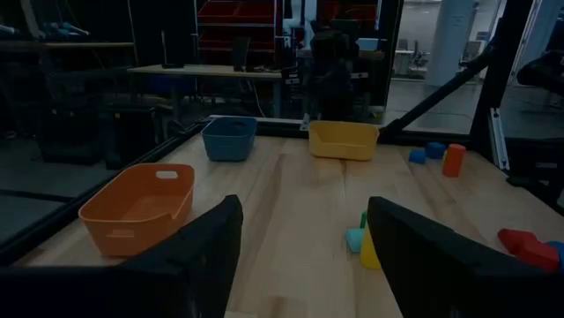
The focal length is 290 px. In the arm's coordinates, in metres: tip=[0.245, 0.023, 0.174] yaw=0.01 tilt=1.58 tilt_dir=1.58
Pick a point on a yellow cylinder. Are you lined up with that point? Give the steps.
Yellow cylinder: at (368, 259)
Spot straight below the gripper: below the picture
Gap right in the picture ~ 0.091 m
Gap up in the picture ~ 0.172 m
Picture right, in the arm's axes = (cos(yaw), sin(yaw)) = (cos(0.01), sin(0.01)) = (1.000, 0.010)
Picture up, in the arm's axes = (-sin(yaw), cos(yaw)) = (-0.010, 1.000)
Move = gap right * picture right + gap up * picture up = 0.091 * (1.000, 0.010) + 0.172 * (-0.010, 1.000) = (0.089, 0.173) m
Target = tip + move = (0.245, 0.023) + (0.089, 0.173) = (0.334, 0.196) m
Length of the move = sqrt(0.089**2 + 0.173**2) = 0.195 m
Lined up (within 0.02 m)? 0.195 >= 0.02, so no
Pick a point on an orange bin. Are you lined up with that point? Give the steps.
Orange bin: at (137, 210)
Spot straight below the gripper: below the picture
Gap right in the picture ~ -0.220 m
Gap up in the picture ~ 0.270 m
Picture right, in the arm's axes = (cos(yaw), sin(yaw)) = (cos(0.01), sin(0.01)) = (1.000, 0.010)
Picture up, in the arm's axes = (-sin(yaw), cos(yaw)) = (-0.010, 1.000)
Move = gap right * picture right + gap up * picture up = -0.220 * (1.000, 0.010) + 0.270 * (-0.010, 1.000) = (-0.223, 0.268) m
Target = tip + move = (0.245, 0.023) + (-0.223, 0.268) = (0.022, 0.291) m
Length of the move = sqrt((-0.223)**2 + 0.268**2) = 0.349 m
Lined up (within 0.02 m)? 0.349 >= 0.02, so no
